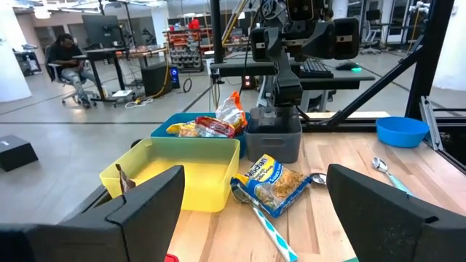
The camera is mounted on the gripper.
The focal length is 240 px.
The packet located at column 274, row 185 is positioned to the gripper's right.
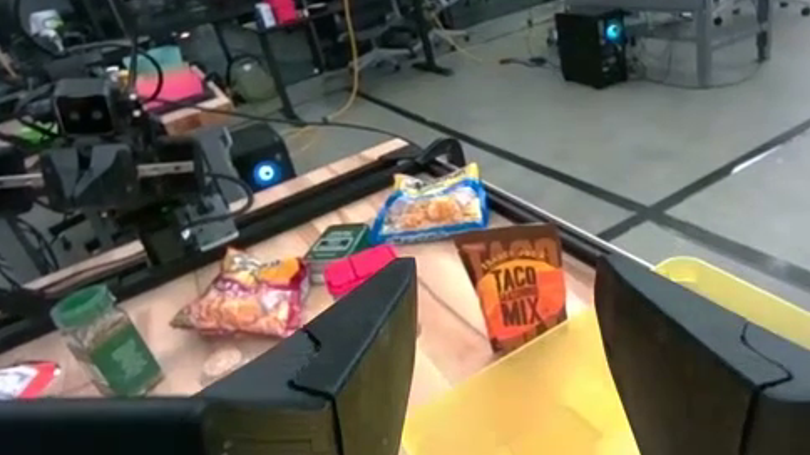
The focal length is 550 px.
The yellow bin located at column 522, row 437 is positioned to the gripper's right.
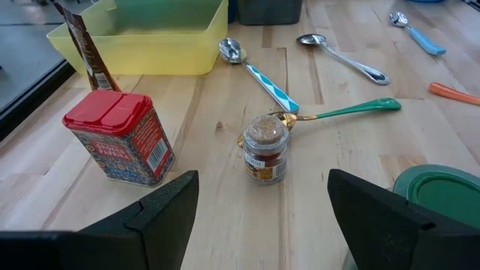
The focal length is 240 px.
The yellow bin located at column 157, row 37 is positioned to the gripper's left.
